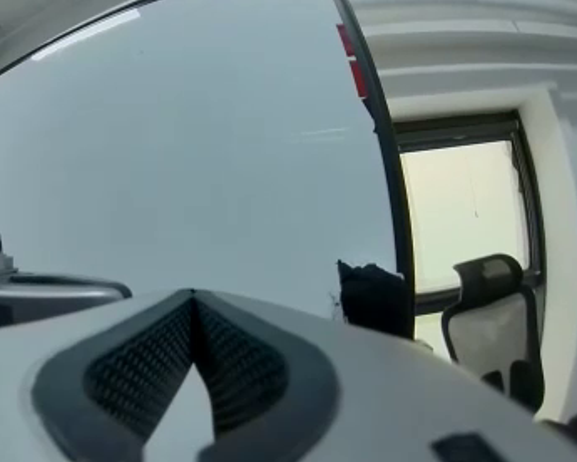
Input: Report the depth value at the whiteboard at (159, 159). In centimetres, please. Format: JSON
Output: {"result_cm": 31.4}
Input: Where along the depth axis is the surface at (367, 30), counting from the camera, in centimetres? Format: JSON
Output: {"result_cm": 99.0}
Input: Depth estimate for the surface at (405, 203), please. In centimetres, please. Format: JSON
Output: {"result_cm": 30.2}
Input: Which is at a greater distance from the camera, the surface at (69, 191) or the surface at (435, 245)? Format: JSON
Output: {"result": "surface at (435, 245)"}
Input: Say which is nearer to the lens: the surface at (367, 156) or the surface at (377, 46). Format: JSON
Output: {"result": "surface at (367, 156)"}
